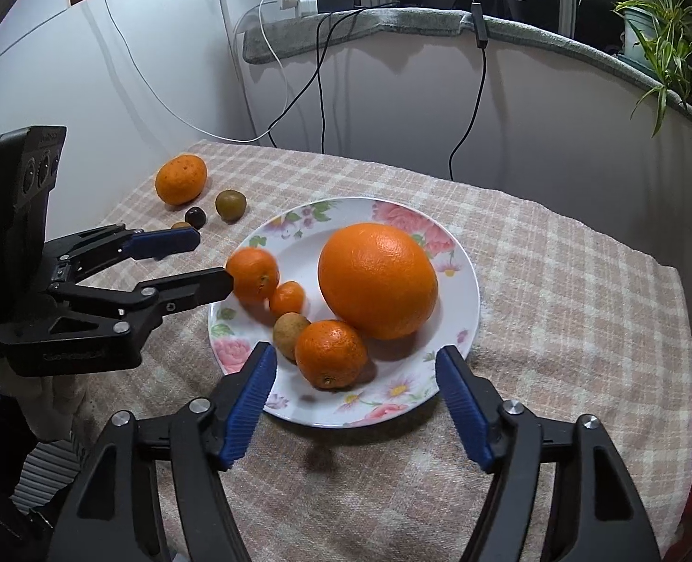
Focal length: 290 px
depth of the spot at [558, 107]
[A] 260 mm
[B] 127 mm
[A]
Compare the depth of the spot at [563, 464] and the spot at [525, 123]. Which is farther?
[A] the spot at [563, 464]
[B] the spot at [525, 123]
[B]
So how far away from us is the spot at [147, 113] in this picture?
[A] 696 mm
[B] 359 mm
[C] 185 mm
[D] 96 mm
[B]
What's the camera's distance to the spot at [343, 310]?
[A] 159 mm
[B] 44 mm
[C] 23 mm
[D] 83 mm
[A]
what depth is the spot at [584, 279] at
[A] 72 mm
[B] 323 mm
[C] 119 mm
[D] 196 mm
[D]
Estimate depth: the spot at [342, 314].
[A] 161 mm
[B] 99 mm
[C] 429 mm
[D] 263 mm
[A]
